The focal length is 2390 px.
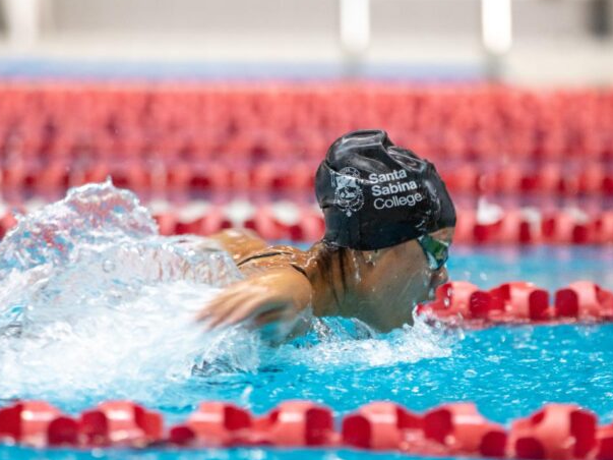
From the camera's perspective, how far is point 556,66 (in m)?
24.4

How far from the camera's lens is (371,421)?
5.15 meters

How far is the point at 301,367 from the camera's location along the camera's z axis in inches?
251

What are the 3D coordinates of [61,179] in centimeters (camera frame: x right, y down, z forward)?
(-136, -28, 1331)

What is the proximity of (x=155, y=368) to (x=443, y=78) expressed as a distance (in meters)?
16.2

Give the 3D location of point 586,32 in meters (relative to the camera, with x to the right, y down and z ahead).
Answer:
(3.16, -2.23, 27.06)

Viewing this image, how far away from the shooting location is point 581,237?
35.7ft

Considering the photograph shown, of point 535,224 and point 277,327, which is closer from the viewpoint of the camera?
point 277,327

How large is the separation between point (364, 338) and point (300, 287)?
84cm

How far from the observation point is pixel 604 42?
26563mm

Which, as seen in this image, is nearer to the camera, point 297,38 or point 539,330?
point 539,330

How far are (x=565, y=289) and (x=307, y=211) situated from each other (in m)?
4.10

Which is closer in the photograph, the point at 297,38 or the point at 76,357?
the point at 76,357

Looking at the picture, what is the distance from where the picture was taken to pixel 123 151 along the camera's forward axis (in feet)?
49.1

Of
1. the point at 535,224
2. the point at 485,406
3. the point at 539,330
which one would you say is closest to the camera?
the point at 485,406

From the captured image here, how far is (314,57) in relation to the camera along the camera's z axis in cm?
2549

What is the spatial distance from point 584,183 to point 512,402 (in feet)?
23.9

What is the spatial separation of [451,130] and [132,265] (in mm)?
9634

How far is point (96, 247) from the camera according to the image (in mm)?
6497

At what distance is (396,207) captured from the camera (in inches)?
239

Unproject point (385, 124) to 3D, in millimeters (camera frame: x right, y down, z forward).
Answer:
(527, -700, 15929)

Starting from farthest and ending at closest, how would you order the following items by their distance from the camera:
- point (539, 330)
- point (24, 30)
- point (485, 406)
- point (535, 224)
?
point (24, 30)
point (535, 224)
point (539, 330)
point (485, 406)

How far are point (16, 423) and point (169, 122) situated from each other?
11094mm
